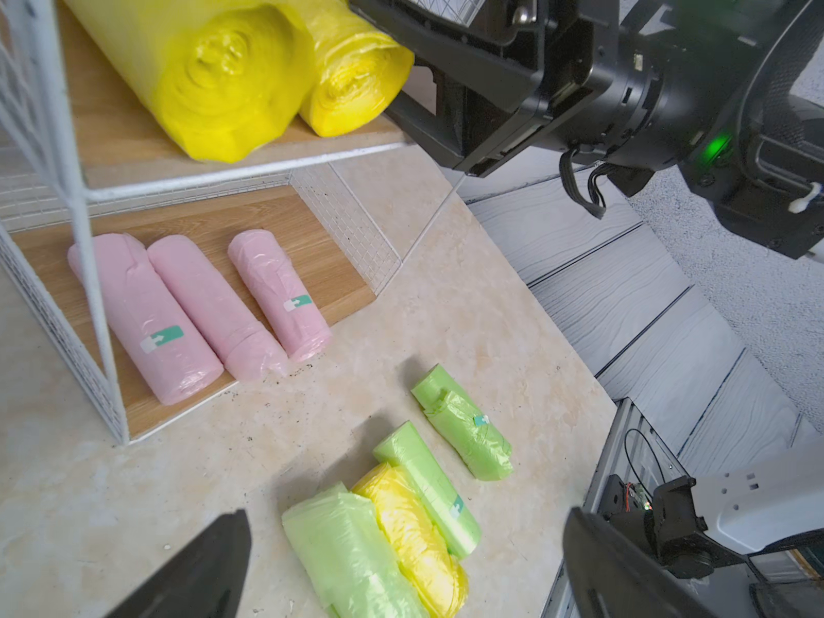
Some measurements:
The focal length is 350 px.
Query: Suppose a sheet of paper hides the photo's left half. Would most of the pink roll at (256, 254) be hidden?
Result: yes
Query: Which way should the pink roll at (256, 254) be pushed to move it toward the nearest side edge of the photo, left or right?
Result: left
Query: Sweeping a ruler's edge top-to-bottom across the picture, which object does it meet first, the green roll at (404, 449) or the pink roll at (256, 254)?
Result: the pink roll
